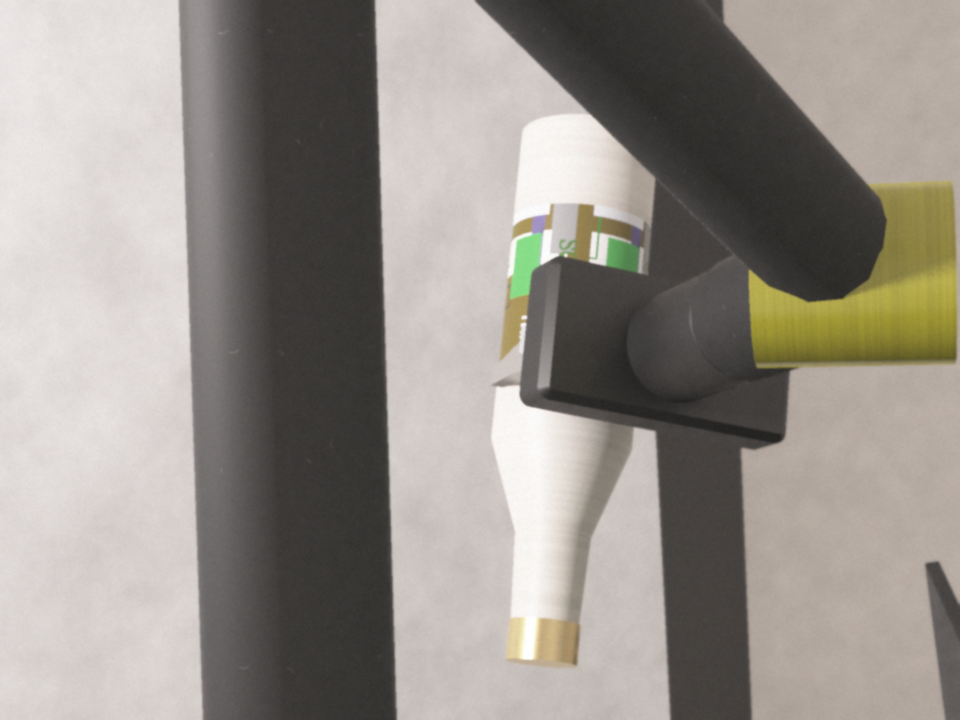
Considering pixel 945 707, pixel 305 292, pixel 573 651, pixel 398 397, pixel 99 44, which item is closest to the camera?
pixel 305 292

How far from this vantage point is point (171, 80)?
1.276 metres

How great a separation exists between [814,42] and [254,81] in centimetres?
261.7

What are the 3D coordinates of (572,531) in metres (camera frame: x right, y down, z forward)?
(0.038, 0.071, 0.823)

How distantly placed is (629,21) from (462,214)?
2.958 ft

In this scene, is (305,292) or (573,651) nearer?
(305,292)

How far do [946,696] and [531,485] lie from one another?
0.362m

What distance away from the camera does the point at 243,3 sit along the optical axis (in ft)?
1.443

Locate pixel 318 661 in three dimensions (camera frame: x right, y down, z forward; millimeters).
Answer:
(-36, 68, 445)

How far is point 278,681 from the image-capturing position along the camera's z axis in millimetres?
444

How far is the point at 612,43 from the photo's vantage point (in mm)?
531

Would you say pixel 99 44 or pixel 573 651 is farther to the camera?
pixel 99 44

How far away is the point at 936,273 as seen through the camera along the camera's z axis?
0.615 meters

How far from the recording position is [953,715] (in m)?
1.050

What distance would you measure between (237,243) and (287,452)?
0.048 metres

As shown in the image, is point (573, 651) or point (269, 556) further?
point (573, 651)

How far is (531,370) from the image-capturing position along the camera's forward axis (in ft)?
2.460

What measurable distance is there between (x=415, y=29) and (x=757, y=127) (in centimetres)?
83.7

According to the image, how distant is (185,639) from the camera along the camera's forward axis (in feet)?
4.414

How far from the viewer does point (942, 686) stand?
1.084m

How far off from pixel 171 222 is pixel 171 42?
0.115 meters

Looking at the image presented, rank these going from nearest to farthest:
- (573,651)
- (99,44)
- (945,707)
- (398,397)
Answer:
1. (573,651)
2. (945,707)
3. (99,44)
4. (398,397)

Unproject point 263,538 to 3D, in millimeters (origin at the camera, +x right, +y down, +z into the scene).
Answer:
(-48, 40, 444)
